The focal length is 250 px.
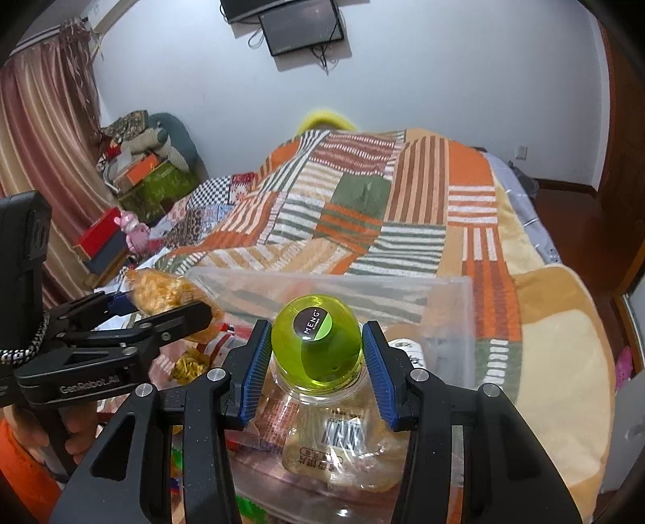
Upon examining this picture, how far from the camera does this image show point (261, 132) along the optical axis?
135.2cm

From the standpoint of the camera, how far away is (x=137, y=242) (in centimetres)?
87.1

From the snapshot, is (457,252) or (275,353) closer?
(275,353)

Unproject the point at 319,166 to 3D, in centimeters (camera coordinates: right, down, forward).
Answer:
(1.0, -21.9, 51.1)

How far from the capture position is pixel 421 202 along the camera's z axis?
0.451 meters

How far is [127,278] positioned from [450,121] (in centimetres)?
154.7

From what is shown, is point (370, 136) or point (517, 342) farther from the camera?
point (370, 136)

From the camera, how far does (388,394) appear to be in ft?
0.241

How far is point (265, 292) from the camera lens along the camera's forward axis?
28.8 cm

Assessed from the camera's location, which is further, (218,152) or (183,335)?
(218,152)

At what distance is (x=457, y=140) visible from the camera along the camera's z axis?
3.774 feet

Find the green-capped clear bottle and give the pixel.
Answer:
(317, 343)

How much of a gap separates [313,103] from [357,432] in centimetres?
146.6

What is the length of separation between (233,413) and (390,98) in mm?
1461

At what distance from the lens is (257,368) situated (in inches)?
3.49

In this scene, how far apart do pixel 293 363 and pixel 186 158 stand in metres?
1.682

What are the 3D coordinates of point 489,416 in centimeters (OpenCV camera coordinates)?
(5.3, 4.5, 5.2)

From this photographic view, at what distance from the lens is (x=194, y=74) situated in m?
1.065
